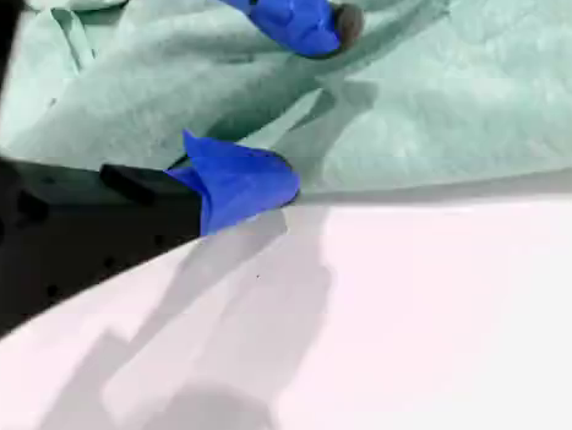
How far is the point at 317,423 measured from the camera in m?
0.136

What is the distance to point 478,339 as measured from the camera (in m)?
0.125

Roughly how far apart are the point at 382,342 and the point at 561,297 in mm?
45

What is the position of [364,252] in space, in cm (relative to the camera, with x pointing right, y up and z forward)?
(2.2, -1.2, 14.7)

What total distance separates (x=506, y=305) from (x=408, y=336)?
25mm

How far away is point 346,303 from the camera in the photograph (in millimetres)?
144

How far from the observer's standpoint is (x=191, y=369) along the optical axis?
159 mm

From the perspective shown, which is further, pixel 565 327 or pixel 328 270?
pixel 328 270

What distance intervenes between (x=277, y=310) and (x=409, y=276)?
0.131 ft

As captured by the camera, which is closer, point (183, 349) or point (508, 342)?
point (508, 342)

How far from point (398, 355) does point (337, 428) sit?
0.024 metres

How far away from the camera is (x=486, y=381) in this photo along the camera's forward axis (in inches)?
4.76

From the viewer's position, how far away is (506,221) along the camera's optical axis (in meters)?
0.131

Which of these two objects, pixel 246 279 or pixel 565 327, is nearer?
pixel 565 327

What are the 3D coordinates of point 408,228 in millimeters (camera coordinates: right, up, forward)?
(34, -4, 143)

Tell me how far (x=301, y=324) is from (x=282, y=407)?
0.023m

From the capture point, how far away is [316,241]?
0.155 m

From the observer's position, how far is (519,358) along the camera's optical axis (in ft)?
0.391

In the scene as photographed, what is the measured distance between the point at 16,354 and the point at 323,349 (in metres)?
0.109

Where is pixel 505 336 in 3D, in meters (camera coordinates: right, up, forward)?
(0.052, -0.031, 0.122)

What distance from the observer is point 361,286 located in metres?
0.144
